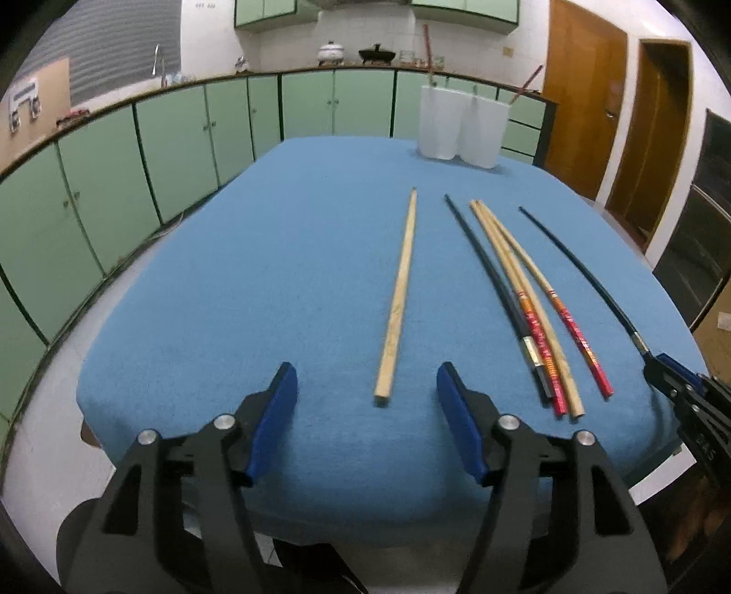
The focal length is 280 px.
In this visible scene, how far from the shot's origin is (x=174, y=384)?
11.9cm

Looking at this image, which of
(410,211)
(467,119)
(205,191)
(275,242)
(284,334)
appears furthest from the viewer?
(205,191)

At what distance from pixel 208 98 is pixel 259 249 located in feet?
5.515

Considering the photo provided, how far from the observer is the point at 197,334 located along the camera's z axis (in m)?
0.145

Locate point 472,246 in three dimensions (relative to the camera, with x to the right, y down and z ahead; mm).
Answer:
(88, -45, 222)

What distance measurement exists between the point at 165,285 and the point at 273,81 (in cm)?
234.8

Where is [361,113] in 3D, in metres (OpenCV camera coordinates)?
(-0.046, -1.430, 1.811)

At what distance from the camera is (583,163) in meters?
1.924

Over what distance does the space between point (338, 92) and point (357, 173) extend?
6.549ft

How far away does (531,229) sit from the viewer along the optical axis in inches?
10.16

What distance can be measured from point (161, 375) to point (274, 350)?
7.1 centimetres

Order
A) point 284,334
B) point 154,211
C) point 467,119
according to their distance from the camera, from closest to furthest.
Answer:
point 284,334, point 467,119, point 154,211

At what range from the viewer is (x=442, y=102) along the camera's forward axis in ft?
1.139

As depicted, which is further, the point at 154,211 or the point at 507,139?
the point at 507,139

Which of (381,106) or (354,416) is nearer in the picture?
(354,416)

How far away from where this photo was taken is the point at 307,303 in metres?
0.167

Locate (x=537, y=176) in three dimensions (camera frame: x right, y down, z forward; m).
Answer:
(0.331, -0.241, 0.436)

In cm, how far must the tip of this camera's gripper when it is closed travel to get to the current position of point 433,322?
5.3

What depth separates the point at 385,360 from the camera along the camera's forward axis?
135 millimetres

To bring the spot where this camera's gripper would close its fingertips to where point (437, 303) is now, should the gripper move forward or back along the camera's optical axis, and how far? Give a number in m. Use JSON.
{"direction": "forward", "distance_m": 0.040}

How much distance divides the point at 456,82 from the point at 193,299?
214.7 cm

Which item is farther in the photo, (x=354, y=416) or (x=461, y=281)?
(x=461, y=281)

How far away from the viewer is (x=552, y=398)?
0.389 ft

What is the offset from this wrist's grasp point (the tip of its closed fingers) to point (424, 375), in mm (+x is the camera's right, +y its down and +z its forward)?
(29, 3, 4)

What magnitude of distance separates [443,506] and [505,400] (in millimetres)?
61

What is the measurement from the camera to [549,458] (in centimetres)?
6.1

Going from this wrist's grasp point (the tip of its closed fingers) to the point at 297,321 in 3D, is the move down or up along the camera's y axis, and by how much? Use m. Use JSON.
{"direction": "up", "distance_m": 0.022}
